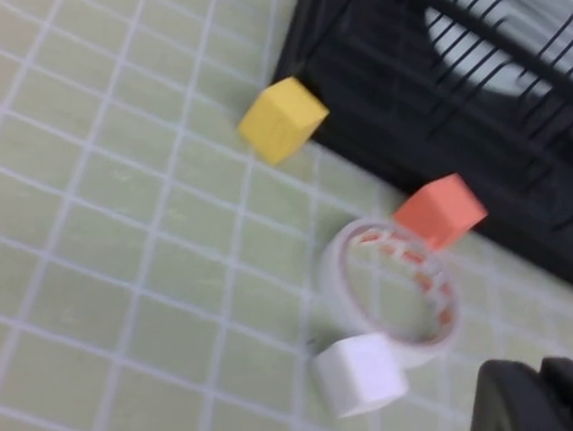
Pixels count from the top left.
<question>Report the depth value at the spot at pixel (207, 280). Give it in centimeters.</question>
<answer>40.6</answer>
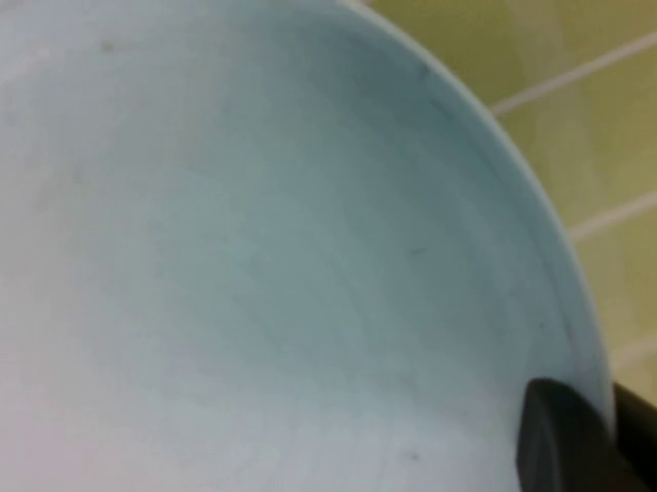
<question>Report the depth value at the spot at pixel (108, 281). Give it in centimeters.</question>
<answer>16.0</answer>
